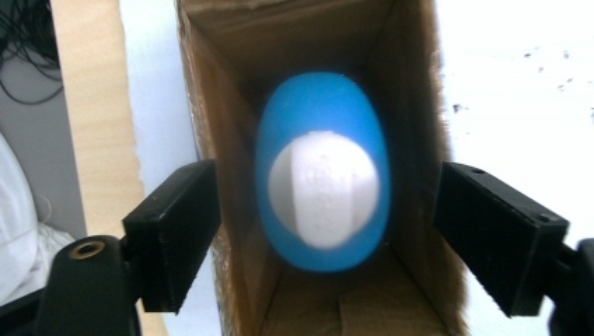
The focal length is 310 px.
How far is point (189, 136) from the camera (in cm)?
29.7
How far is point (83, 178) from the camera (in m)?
0.32
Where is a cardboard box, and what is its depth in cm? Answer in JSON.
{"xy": [257, 41], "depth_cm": 15.7}
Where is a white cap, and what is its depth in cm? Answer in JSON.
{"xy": [322, 178], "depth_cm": 8.3}
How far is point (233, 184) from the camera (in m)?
0.14
